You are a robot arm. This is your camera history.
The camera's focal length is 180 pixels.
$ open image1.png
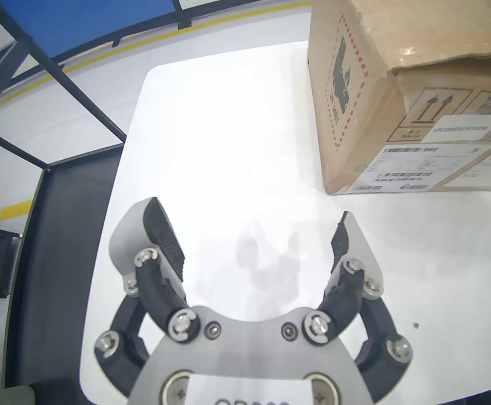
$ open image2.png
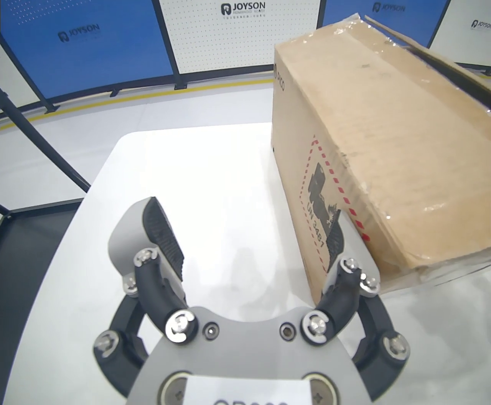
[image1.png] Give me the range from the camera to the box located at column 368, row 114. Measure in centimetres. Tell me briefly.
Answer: The box located at column 368, row 114 sits about 12.7 centimeters away.
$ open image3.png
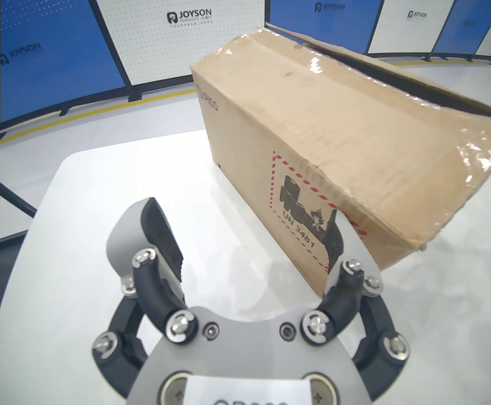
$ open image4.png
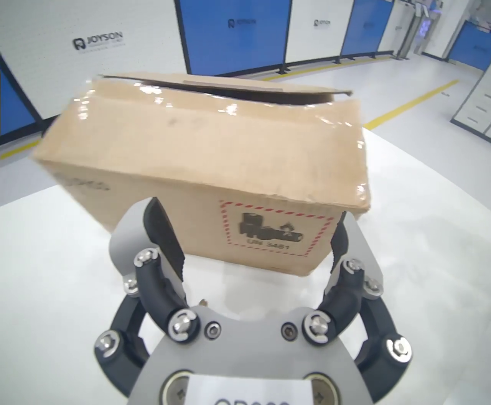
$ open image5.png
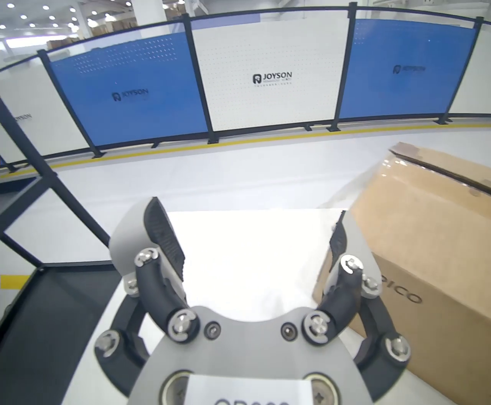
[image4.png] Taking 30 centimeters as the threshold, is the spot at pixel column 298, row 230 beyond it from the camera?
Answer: No
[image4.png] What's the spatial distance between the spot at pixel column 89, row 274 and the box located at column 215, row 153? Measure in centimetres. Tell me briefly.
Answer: My estimate is 26.7 centimeters.
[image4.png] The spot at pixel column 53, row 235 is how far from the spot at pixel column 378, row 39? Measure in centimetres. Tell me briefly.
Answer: 554.0 centimeters or so.
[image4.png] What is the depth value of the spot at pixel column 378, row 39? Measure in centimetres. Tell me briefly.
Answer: 345.1 centimeters or so.
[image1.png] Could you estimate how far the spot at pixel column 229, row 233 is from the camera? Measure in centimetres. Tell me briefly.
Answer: Its depth is about 24.3 centimeters.
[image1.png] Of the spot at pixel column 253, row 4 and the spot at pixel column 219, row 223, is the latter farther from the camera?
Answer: No
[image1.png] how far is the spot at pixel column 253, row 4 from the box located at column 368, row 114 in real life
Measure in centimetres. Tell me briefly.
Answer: 248.0 centimeters or so.
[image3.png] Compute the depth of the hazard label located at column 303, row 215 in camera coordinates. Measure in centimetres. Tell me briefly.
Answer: The depth is 16.1 centimeters.
